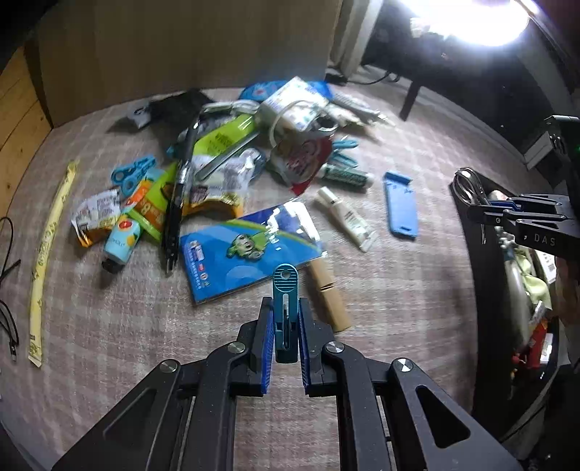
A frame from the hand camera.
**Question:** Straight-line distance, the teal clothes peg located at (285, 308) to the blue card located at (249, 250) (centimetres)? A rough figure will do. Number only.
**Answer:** 7

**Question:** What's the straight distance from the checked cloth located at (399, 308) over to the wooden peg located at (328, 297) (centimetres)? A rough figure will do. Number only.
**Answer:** 7

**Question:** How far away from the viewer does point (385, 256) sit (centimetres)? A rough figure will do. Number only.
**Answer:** 19

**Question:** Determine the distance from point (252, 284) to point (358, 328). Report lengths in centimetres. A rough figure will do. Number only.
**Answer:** 9

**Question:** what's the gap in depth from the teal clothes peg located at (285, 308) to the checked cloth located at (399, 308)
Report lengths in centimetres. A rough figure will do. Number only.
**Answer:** 6

